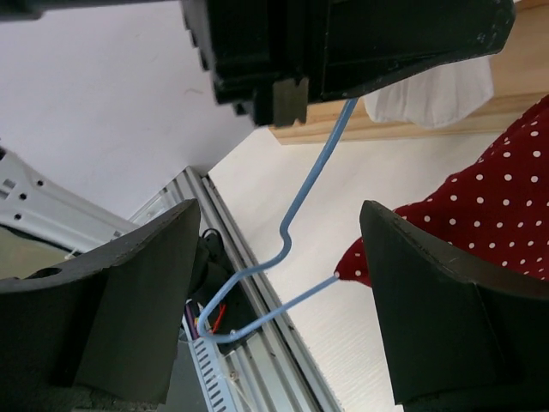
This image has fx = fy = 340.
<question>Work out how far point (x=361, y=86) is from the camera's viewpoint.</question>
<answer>4 inches</answer>
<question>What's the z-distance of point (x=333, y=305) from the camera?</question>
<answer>17 inches</answer>
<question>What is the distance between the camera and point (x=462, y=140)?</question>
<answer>18 inches</answer>
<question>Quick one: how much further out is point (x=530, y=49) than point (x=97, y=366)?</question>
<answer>10 inches</answer>
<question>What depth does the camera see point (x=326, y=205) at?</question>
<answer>21 inches</answer>
